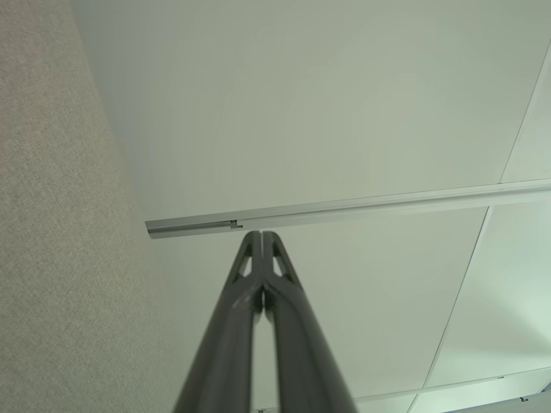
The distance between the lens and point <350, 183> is seventy-seven centimetres.
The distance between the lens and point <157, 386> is thirty-seven centimetres.
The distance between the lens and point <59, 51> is twenty-seven centimetres.
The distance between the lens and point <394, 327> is one hundred ten centimetres.
